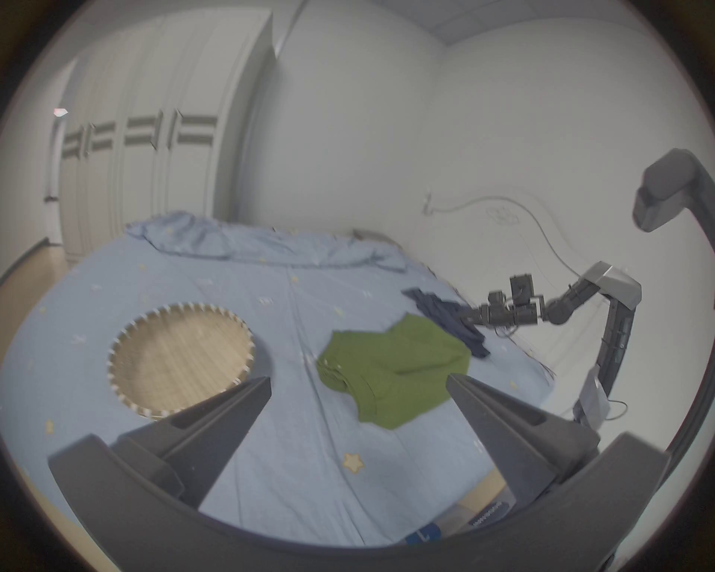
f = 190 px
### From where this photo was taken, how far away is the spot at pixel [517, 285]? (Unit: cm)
39.1 centimetres

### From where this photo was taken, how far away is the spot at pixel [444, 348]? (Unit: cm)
57.0 centimetres

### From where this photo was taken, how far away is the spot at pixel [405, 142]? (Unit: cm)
162.8 centimetres

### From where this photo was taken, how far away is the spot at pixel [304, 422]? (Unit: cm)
29.3 centimetres

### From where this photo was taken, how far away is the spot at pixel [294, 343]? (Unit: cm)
45.0 centimetres

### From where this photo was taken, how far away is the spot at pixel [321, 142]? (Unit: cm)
141.7 centimetres

